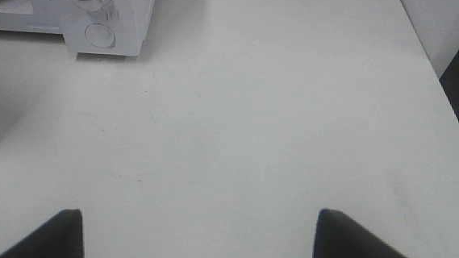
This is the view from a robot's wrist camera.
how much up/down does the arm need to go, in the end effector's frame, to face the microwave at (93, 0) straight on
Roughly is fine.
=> up: 5 centimeters
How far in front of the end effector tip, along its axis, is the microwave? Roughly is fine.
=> about 36 centimeters
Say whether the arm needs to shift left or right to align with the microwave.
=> left
